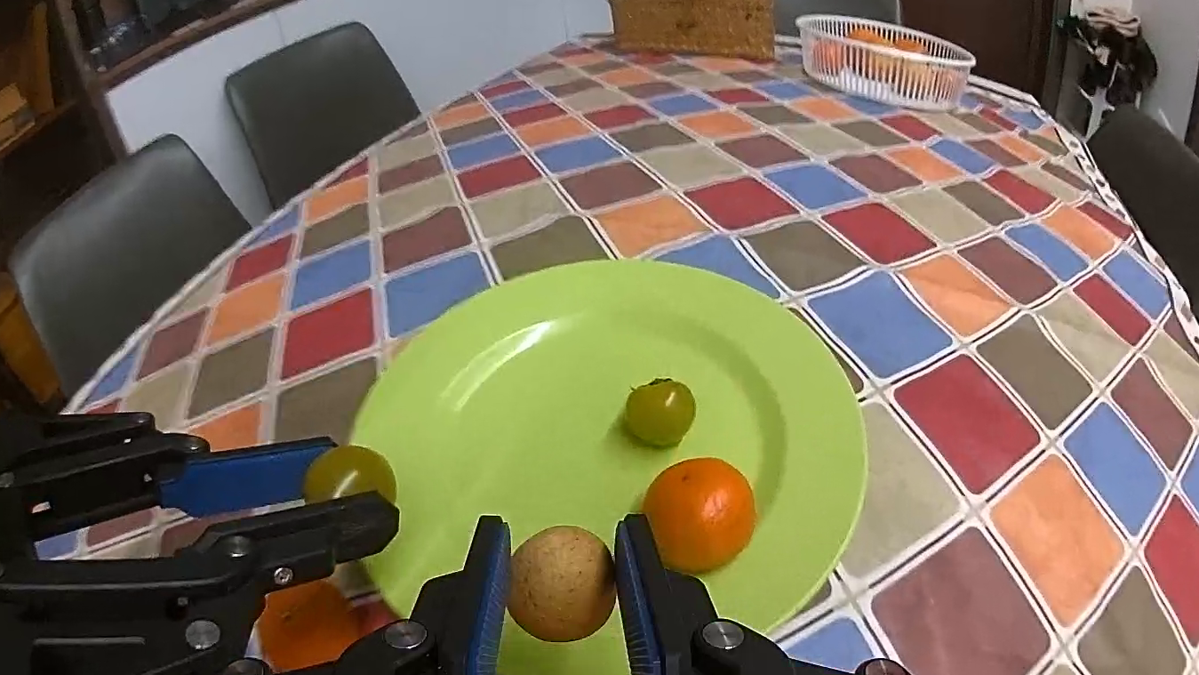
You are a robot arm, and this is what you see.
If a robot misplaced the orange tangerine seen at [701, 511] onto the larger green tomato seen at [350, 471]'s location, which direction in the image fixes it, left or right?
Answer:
right
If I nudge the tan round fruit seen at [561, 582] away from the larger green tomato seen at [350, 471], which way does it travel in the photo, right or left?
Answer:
right
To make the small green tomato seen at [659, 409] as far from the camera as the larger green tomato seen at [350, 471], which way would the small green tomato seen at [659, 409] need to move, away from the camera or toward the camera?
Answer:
toward the camera
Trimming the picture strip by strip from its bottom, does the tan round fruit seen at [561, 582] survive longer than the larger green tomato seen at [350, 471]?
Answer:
no
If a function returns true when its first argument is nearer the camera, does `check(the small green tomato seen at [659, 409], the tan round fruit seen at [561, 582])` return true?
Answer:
no
